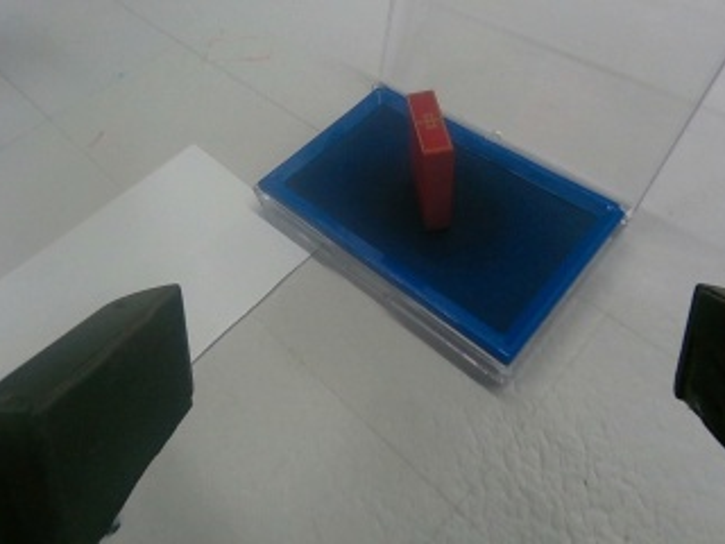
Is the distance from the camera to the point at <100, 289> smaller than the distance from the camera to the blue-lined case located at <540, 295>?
no
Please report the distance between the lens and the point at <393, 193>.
210 mm
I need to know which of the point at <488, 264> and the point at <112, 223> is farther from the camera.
the point at <112, 223>
